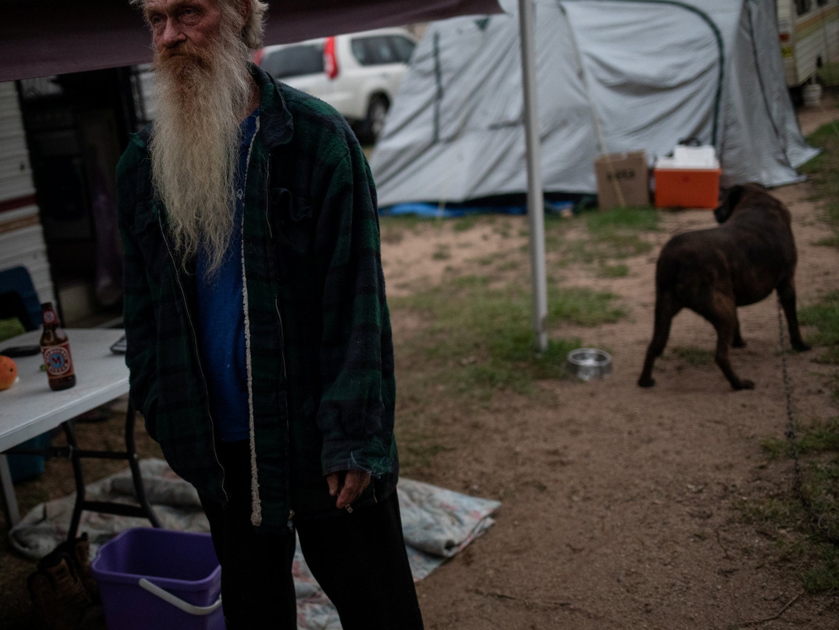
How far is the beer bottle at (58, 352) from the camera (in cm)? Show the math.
Edges: (46, 303), (63, 389)
Actual span ≈ 30.8 cm
Span in the image = √((63 − 46)² + (389 − 303)²) = 88 px
Focal length ≈ 850 px
Depth = focal length × actual span / span in the image = 850 × 30.8 / 88 = 297.5 cm
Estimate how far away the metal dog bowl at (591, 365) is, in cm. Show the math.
Edges: (566, 364), (611, 363)
Actual span ≈ 25.6 cm
Span in the image = √((611 − 566)² + (364 − 363)²) = 45 px
Depth = focal length × actual span / span in the image = 850 × 25.6 / 45 = 483.6 cm
